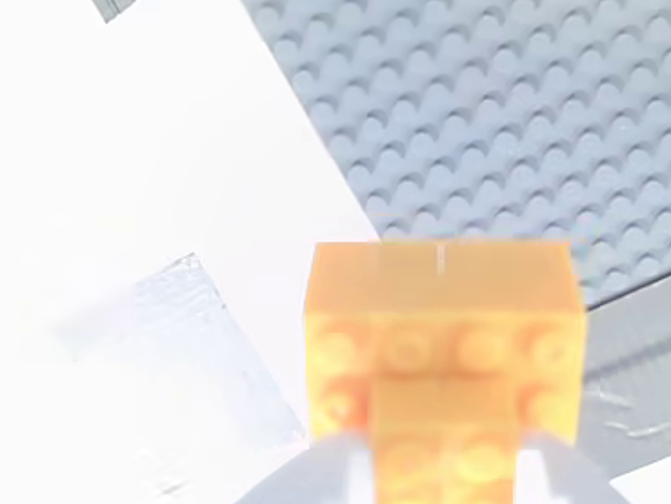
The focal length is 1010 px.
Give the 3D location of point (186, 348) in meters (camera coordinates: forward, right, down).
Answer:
(0.256, -0.039, 0.025)

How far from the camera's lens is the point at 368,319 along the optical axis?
113mm

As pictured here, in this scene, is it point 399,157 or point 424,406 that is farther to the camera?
point 399,157

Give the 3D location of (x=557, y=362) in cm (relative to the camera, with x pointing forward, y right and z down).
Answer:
(11.3, 2.6, 1.3)

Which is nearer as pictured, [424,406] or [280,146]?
[424,406]

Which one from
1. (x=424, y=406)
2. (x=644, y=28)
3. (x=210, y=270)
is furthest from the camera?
(x=210, y=270)

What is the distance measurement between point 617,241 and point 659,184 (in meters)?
0.017

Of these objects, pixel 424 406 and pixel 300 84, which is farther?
pixel 300 84

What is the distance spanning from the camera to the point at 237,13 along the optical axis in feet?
0.707

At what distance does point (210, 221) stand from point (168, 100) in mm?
31

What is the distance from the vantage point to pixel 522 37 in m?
0.204

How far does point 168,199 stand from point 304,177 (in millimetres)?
35

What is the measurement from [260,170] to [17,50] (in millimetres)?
70

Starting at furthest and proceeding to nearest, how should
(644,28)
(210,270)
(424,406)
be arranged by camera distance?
1. (210,270)
2. (644,28)
3. (424,406)

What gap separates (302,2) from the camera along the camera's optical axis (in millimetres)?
211

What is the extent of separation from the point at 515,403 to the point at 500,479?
1.0 cm

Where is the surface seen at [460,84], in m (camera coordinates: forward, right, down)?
(0.211, 0.027, -0.036)

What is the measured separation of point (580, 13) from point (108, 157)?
117 millimetres

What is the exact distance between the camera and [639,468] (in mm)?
242

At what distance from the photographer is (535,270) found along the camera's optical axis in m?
0.121

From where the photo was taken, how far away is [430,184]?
222mm

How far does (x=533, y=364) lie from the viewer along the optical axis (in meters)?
0.114

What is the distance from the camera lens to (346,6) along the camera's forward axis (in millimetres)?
209
